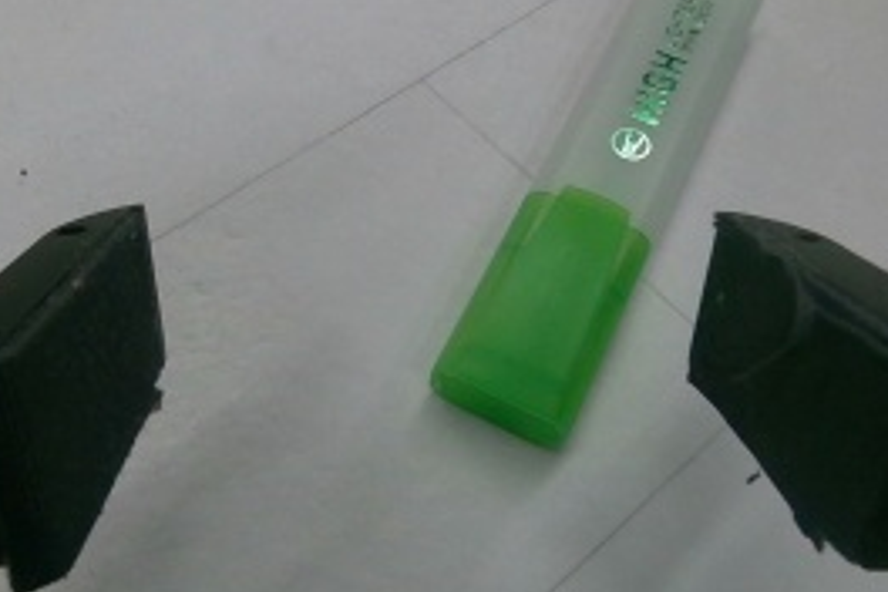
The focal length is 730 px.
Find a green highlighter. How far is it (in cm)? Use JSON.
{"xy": [526, 348], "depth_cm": 12.0}
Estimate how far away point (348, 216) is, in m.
0.14
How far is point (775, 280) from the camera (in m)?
0.09
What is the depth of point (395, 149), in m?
0.15
